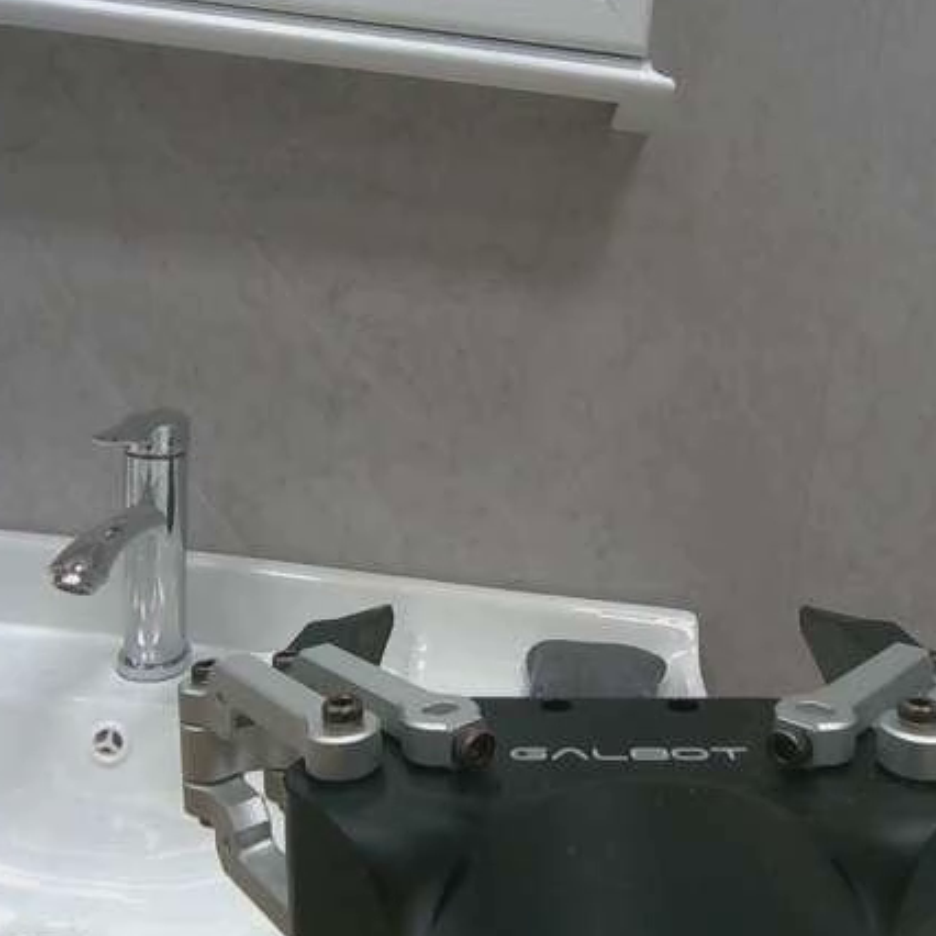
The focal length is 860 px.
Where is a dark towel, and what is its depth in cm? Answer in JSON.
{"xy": [600, 666], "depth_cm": 58.3}
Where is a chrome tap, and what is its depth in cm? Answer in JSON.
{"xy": [139, 539], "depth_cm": 57.3}
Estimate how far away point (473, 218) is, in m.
0.627
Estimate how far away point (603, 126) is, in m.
0.617
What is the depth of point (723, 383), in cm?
65.1
